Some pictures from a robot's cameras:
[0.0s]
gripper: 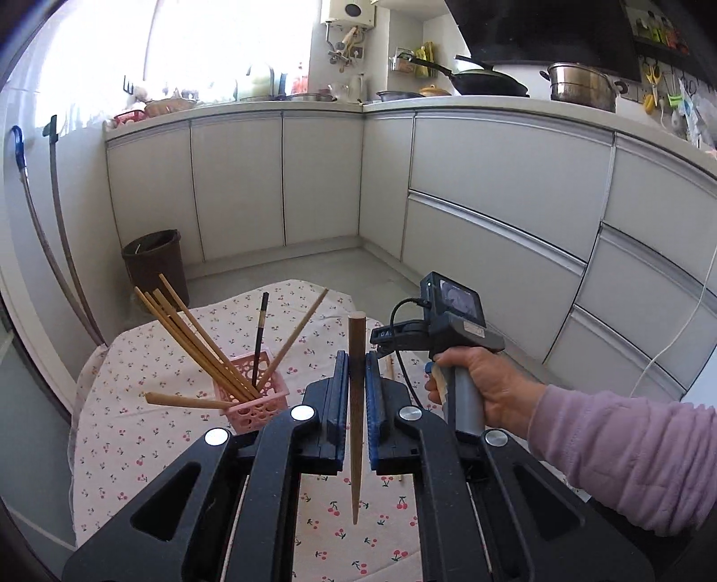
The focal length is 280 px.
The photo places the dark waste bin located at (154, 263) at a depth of 77 cm.
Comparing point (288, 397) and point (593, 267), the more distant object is point (593, 267).
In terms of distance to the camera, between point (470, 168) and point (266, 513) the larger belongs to point (470, 168).
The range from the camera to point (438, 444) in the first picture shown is 6 cm.
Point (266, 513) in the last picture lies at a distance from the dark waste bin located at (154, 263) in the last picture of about 101 cm.
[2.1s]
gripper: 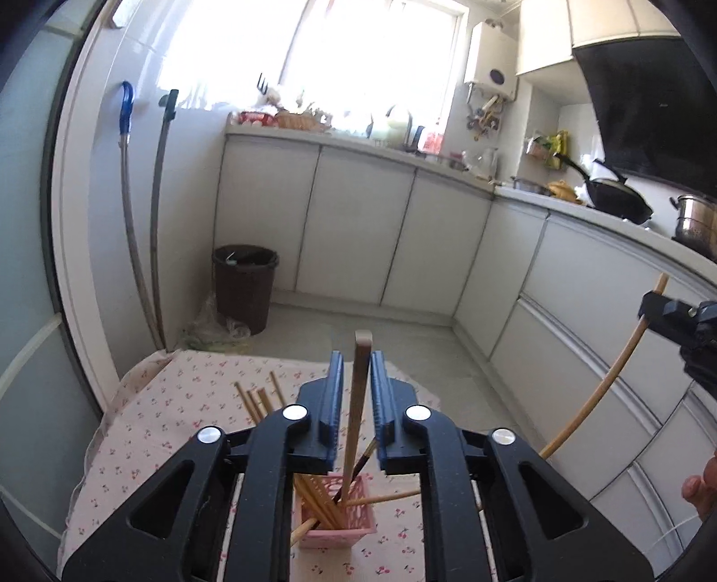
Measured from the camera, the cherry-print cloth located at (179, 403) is 37 cm away.
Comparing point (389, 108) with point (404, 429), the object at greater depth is point (389, 108).
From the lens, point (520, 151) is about 125 cm away.
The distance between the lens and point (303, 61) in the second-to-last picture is 128 cm.
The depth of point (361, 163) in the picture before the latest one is 127 cm.
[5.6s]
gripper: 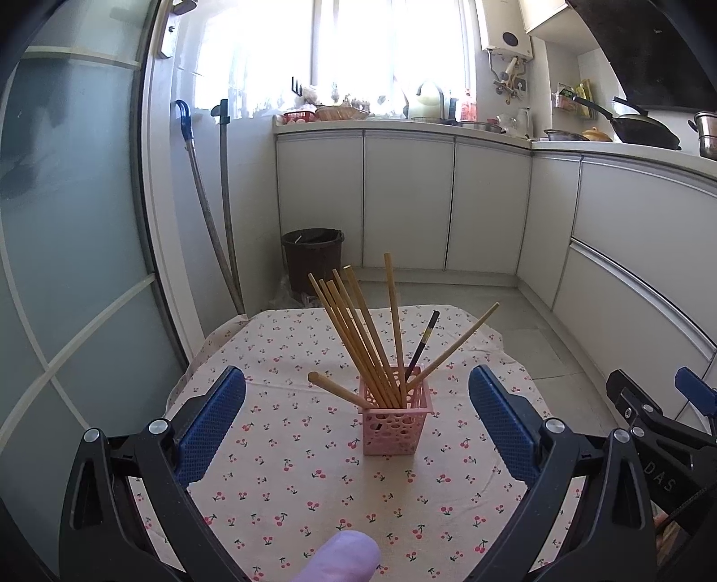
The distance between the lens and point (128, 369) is 30 cm.
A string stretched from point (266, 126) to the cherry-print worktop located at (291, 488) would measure 121 cm.
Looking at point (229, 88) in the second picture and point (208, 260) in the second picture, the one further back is point (208, 260) in the second picture.
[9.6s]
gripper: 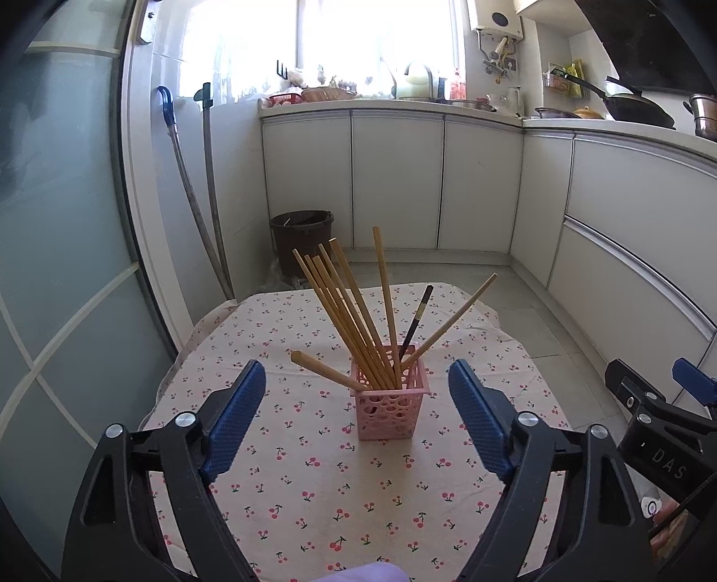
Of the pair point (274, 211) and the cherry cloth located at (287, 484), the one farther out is point (274, 211).
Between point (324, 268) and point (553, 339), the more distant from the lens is point (553, 339).
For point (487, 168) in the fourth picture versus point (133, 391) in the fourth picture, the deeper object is point (487, 168) in the fourth picture.
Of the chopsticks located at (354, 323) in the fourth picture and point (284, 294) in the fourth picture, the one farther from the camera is point (284, 294) in the fourth picture.
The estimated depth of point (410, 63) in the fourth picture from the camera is 108 cm.
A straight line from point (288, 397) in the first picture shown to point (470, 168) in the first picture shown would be 79 cm long.
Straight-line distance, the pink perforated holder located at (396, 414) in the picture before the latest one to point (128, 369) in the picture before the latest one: 39 cm.
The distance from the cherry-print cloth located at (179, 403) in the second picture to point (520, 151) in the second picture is 182 cm.
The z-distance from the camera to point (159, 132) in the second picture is 46 cm.
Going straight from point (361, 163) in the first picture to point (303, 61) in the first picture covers 91 cm.
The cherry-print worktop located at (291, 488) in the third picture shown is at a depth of 26 cm.
